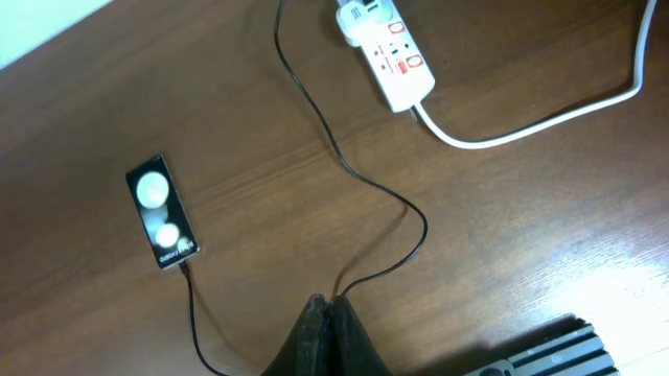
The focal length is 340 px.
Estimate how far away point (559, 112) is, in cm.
42.9
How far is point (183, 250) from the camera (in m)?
0.496
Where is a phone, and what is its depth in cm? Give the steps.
Location: (168, 229)
Opposite edges: (141, 164), (181, 262)
Size in pixels = √((181 - 141)² + (262 - 164)²) = 106 px
Physical size ≈ 16.7 cm
Distance = focal length × physical size / size in pixels = 340 × 16.7 / 106 = 53.6 cm
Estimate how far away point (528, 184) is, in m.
0.427
